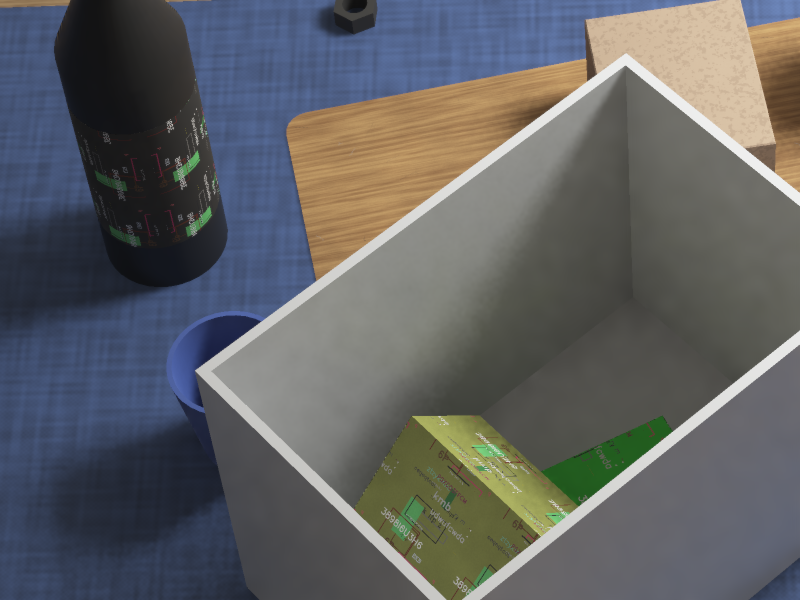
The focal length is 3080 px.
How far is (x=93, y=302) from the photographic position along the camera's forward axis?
1.87 meters

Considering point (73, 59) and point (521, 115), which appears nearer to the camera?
point (73, 59)

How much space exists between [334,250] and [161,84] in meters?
0.20

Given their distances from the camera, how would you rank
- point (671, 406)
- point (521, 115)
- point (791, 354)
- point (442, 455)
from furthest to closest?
1. point (521, 115)
2. point (671, 406)
3. point (442, 455)
4. point (791, 354)

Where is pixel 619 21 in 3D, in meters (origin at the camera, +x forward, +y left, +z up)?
(1.879, -0.134, 0.170)

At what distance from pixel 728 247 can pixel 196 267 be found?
0.35m

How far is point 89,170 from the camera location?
5.927 feet

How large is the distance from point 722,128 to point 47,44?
1.503 ft

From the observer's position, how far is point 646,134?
169.3cm

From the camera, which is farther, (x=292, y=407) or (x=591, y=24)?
(x=591, y=24)

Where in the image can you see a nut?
(355, 19)

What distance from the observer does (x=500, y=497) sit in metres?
1.65

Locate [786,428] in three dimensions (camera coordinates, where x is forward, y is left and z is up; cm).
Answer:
(160.4, -20.1, -6.7)

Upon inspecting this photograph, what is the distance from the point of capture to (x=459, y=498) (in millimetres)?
1659

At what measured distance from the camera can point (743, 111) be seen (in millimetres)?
1831

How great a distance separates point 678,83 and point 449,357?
24.3cm

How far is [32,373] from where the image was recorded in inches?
72.72

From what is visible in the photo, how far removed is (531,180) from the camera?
167.1 centimetres
